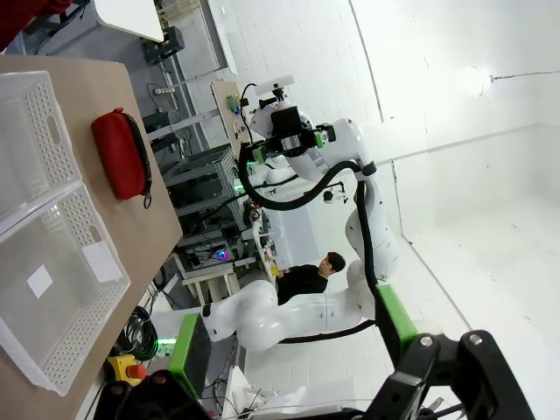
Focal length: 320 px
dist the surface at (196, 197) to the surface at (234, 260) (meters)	0.67
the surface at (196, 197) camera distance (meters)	2.77
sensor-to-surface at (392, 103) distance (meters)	3.63
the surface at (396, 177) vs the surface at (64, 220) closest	surface at (64, 220)
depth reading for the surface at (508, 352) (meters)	2.13
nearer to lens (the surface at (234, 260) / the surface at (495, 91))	surface at (234, 260)
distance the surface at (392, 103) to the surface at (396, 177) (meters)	0.98
